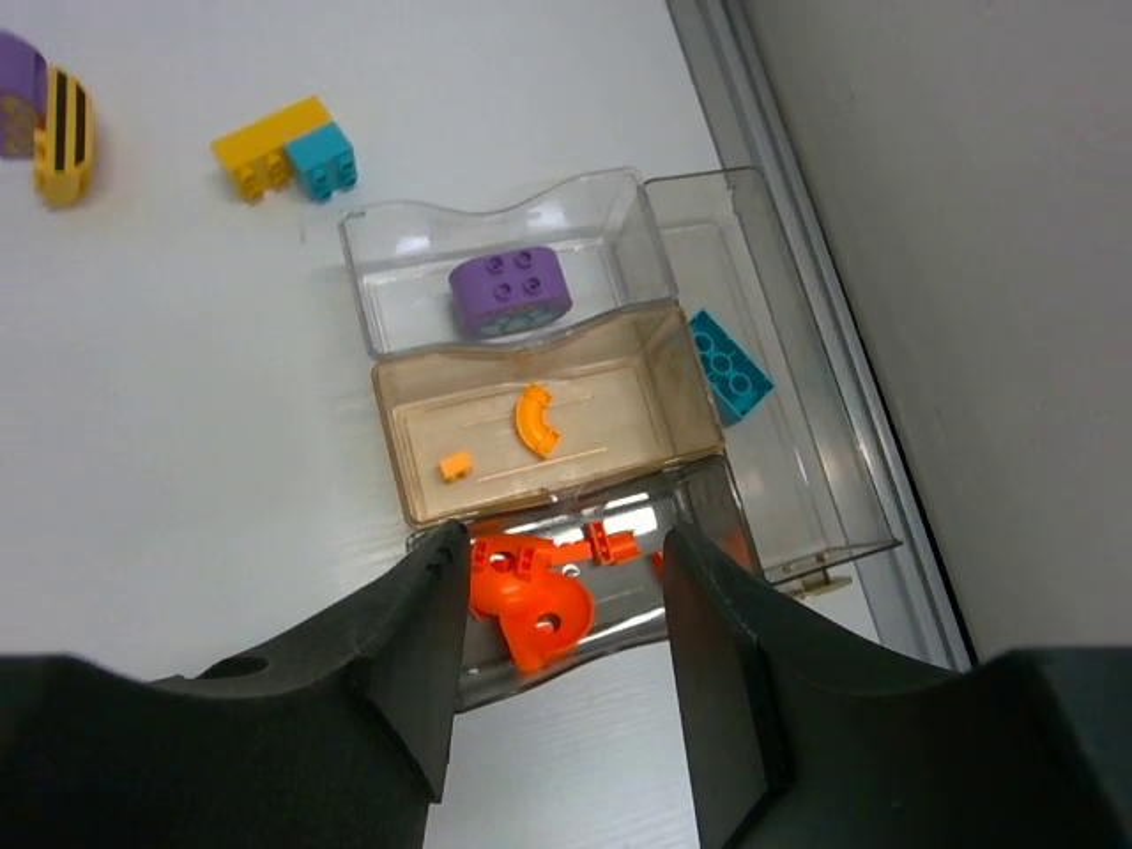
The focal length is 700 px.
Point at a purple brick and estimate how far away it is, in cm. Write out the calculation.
Pixel: (508, 292)
Edges: (457, 306), (563, 277)
Size in the image = sqrt((563 - 457)**2 + (306 - 277)**2) = 110 px
Real size ~ 5.9 cm
Distance from the camera = focal length * real size / size in the image = 700 * 5.9 / 110 = 37.5 cm
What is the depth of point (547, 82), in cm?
45.1
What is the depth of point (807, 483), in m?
0.420
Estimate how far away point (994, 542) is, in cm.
42.5
